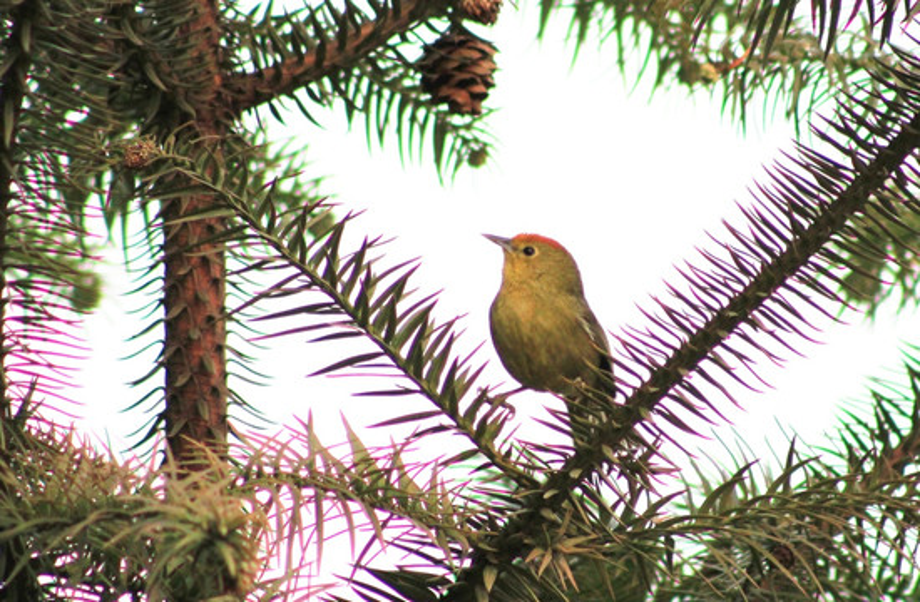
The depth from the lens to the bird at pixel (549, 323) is seventy-five centimetres.
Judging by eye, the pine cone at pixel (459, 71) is sixty-two centimetres from the camera.
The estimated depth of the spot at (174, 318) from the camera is fifty-four centimetres.
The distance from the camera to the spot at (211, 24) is fifty-six centimetres.
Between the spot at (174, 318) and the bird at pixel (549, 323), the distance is twenty-five centimetres.
